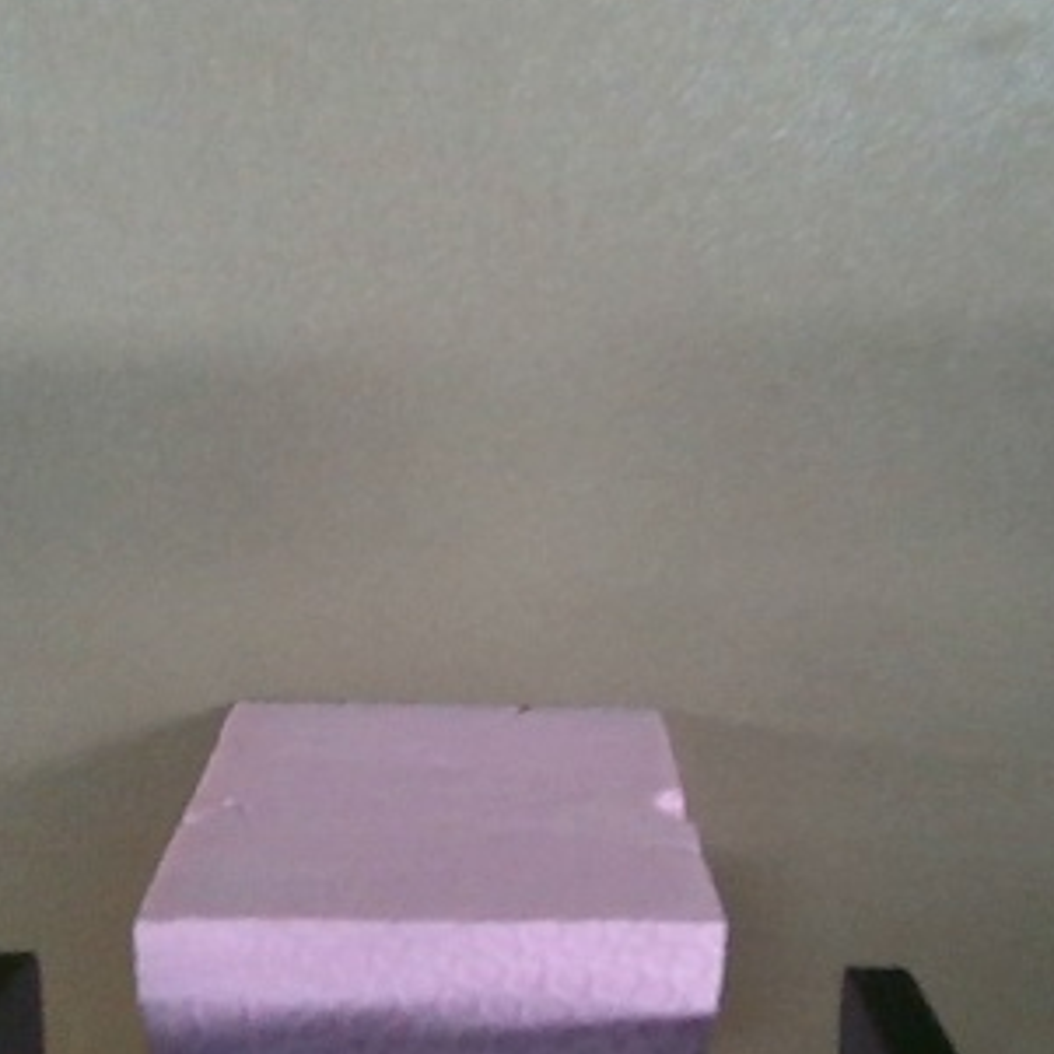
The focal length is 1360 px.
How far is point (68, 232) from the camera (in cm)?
17.4
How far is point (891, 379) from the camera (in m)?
0.18
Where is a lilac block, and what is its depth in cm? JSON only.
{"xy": [428, 926], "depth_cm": 12.7}
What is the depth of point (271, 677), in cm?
18.7
